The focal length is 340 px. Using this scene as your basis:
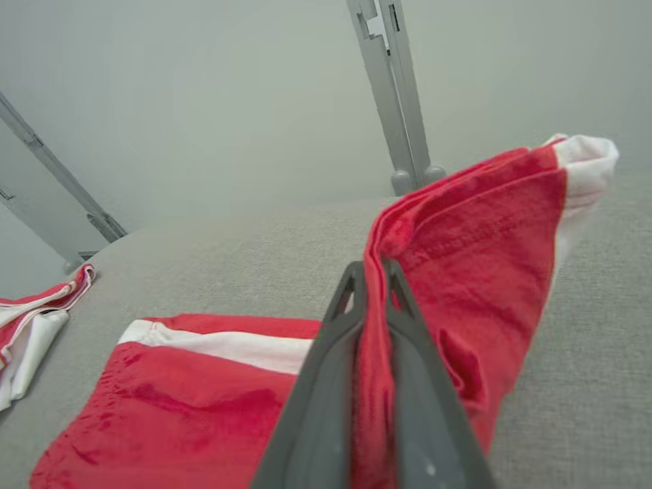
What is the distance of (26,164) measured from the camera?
1007 millimetres

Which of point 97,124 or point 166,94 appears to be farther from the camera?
point 97,124

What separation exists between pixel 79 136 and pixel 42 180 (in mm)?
238

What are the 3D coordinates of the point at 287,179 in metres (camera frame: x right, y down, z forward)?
(-0.082, -0.143, 0.760)

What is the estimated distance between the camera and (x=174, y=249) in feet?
1.390

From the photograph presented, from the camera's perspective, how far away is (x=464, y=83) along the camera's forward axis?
491 millimetres

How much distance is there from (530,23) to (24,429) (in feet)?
2.229

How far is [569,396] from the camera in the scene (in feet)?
0.469

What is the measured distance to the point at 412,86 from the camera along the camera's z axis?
524 mm

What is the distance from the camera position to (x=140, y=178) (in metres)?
0.956

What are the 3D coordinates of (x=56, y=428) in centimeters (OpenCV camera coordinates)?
(-19.8, 13.6, 26.0)

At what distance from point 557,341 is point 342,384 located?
15.5cm

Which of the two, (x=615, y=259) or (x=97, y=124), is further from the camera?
(x=97, y=124)

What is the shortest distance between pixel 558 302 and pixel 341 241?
0.580ft

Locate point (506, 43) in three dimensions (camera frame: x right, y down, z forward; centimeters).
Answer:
(24.9, -27.8, 43.4)

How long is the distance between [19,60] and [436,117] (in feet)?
3.177

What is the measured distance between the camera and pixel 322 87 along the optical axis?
58.6cm

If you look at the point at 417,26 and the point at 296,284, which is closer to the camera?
the point at 296,284

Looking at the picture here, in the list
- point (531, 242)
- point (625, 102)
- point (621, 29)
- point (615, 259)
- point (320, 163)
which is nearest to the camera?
point (531, 242)

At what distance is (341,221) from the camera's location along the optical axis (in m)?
0.340

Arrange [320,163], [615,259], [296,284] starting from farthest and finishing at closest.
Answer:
[320,163] → [296,284] → [615,259]

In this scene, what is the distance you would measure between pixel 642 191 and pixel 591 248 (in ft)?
0.268

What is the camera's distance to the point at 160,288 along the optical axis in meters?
0.356
